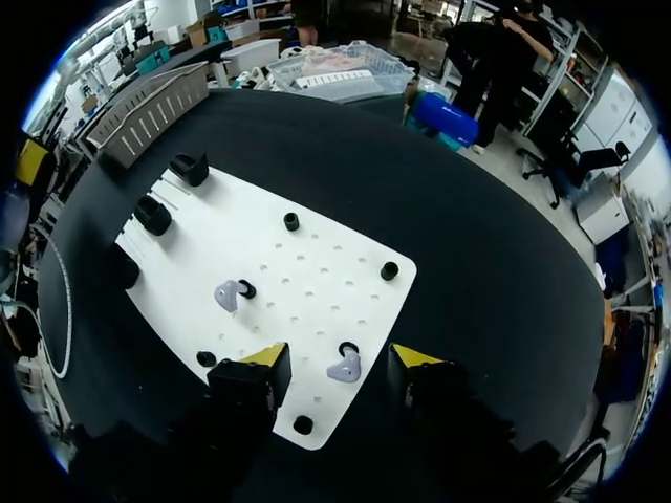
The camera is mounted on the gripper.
Tell me the distance between the camera and the lavender earbud at (344, 369). (Unit: inches) Round it. Answer in JSON. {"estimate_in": 4}
Check whether the point at (393, 302) lies at a greater depth than the point at (427, 192). Answer in JSON. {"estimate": false}
depth of the point at (296, 423)
(Unit: inches) Round it. Answer in JSON. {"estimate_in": 4}
Depth of the point at (155, 290) from the viewer in inches? Round it. Answer in JSON. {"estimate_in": 6}
Which one is closer up, the point at (232, 296) or the point at (262, 287)? Answer in JSON. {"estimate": "point at (232, 296)"}
depth of the point at (165, 228)
(Unit: inches) Round it. Answer in JSON. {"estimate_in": 6}
